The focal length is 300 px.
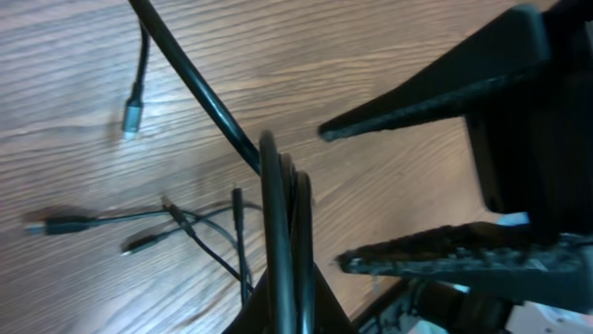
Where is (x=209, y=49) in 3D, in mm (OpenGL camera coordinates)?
(-91, 123, -313)

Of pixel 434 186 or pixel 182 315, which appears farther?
pixel 434 186

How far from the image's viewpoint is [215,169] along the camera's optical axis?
321 mm

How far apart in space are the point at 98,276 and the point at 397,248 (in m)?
0.27

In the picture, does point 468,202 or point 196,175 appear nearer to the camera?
point 196,175

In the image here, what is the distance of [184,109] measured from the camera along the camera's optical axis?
301 millimetres

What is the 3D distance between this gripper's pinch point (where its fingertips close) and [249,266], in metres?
0.27

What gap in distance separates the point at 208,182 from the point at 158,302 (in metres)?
0.13

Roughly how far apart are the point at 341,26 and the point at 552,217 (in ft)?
1.22

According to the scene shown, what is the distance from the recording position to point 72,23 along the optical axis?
249mm

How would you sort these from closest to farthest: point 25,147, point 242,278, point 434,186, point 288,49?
point 25,147 → point 242,278 → point 288,49 → point 434,186

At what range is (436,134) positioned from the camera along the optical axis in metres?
0.54

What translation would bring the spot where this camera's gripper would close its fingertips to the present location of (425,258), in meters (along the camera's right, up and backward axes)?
(0.047, 0.001, -0.011)

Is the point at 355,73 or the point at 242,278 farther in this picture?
the point at 355,73

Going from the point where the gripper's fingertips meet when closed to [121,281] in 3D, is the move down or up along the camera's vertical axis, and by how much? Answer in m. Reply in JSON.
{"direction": "down", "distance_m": 0.072}

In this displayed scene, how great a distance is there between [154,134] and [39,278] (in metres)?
0.15

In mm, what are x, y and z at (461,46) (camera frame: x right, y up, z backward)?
(54, 39, -98)

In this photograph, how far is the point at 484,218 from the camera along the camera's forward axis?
65.5cm

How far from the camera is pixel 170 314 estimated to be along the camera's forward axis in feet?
0.99

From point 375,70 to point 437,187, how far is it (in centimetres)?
25.1

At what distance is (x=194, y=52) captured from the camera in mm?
304

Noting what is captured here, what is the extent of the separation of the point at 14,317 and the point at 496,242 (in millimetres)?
336

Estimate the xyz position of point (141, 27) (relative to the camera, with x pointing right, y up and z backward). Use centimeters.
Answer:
(-14.5, 12.9, -27.6)

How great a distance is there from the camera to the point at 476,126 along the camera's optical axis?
0.14 metres

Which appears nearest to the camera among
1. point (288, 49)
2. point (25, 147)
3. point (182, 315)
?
point (25, 147)

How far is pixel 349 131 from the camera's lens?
0.410 feet

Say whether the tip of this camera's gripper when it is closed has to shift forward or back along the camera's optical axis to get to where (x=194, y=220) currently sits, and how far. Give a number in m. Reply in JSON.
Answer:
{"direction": "forward", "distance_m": 0.215}
